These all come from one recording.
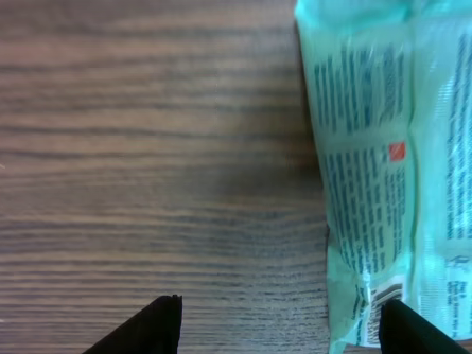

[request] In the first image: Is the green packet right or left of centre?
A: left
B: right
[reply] B
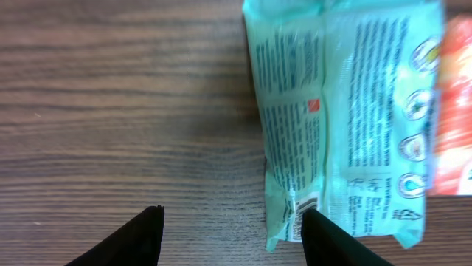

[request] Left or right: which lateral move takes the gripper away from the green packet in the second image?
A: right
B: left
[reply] B
